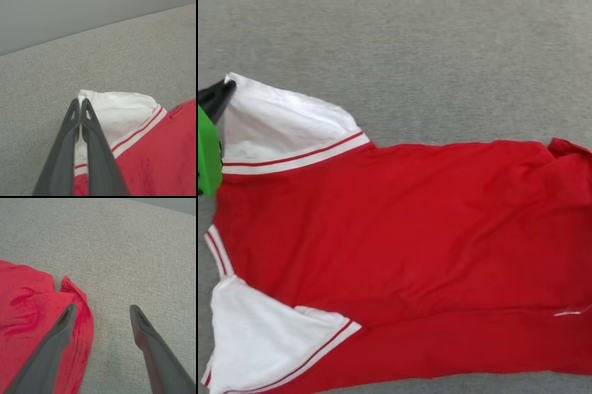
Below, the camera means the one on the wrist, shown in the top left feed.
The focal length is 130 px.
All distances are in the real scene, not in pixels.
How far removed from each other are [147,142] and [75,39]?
0.22m

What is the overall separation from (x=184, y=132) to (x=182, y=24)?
9.86 inches

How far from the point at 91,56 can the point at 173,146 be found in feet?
0.59

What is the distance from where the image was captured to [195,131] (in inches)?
7.75

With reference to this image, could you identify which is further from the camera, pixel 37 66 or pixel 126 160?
pixel 37 66

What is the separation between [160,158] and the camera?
6.95 inches

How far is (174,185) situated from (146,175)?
0.03m

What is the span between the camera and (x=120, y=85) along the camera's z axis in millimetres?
220

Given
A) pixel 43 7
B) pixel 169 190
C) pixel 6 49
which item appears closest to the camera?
pixel 169 190

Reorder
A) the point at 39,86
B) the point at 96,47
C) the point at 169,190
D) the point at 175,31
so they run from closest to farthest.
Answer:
the point at 169,190 < the point at 39,86 < the point at 96,47 < the point at 175,31

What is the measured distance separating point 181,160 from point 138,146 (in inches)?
2.07

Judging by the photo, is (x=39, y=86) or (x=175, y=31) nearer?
(x=39, y=86)

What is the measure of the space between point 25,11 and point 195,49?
0.42 m

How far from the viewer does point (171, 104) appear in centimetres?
22.2

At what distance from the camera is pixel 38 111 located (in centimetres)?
18.2

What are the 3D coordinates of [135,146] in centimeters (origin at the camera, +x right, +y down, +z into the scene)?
(4.7, 6.2, 18.1)

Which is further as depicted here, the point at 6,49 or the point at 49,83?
the point at 6,49

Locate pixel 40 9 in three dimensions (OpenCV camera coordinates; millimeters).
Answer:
(-161, -252, 346)

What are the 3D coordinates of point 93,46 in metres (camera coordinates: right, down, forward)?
(-0.009, -0.097, 0.249)

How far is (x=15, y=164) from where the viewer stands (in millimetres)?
153

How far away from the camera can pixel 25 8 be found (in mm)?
323

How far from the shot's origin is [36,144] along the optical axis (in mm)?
165

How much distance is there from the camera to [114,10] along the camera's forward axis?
0.46m
